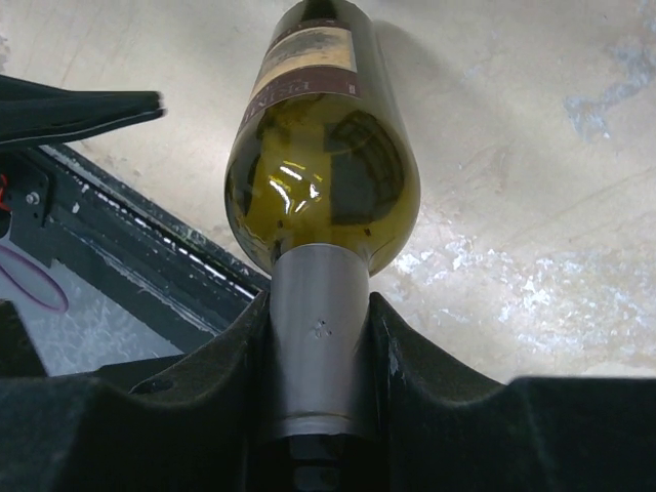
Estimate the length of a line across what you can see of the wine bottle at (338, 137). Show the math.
Physical span ≈ 5.9 cm
Edge pixels: (237, 137), (407, 137)
Span in the image = 407 − 237 = 170 px
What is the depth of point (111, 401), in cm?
3.6
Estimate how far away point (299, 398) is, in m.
0.096
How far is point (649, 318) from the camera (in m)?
0.317
